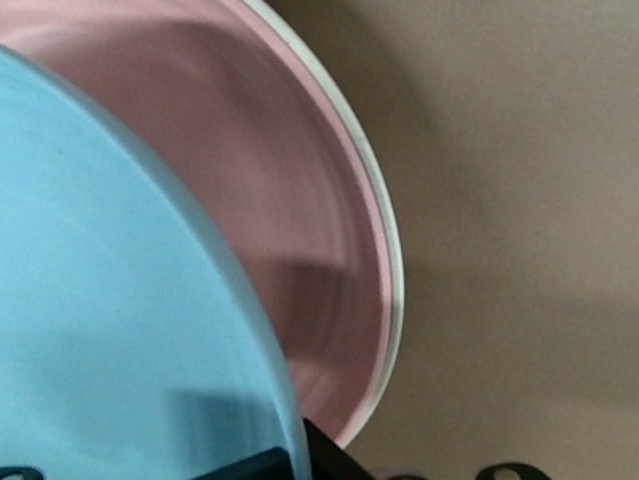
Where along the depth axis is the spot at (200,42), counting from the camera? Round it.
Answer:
The photo places the spot at (200,42) at a depth of 6 inches.
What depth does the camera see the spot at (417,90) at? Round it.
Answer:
The camera sees the spot at (417,90) at a depth of 7 inches.
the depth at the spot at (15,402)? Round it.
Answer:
The spot at (15,402) is at a depth of 7 inches.
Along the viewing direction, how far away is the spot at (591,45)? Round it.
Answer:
The distance between the lens and the spot at (591,45) is 6 inches.
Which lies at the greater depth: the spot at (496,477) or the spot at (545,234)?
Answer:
From the camera's viewpoint, the farther of the spot at (496,477) and the spot at (545,234) is the spot at (545,234).
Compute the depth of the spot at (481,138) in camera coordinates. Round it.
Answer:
The spot at (481,138) lies at roughly 7 inches from the camera.
